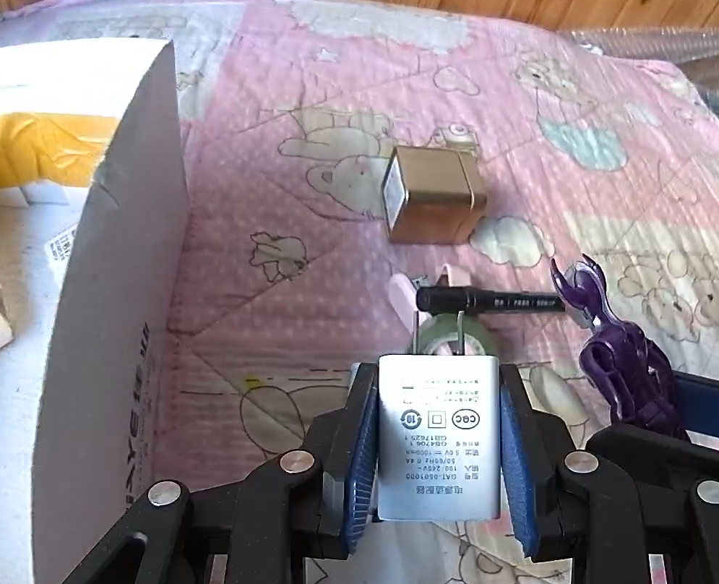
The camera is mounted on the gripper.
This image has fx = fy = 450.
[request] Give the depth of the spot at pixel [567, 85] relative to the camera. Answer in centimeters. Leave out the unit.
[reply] 44.8
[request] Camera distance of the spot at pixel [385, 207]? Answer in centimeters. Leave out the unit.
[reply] 28.8
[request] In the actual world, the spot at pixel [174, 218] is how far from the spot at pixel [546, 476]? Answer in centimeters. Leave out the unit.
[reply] 22.0
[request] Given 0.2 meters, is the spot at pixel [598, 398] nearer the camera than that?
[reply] No.
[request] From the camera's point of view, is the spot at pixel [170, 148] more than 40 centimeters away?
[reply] No.
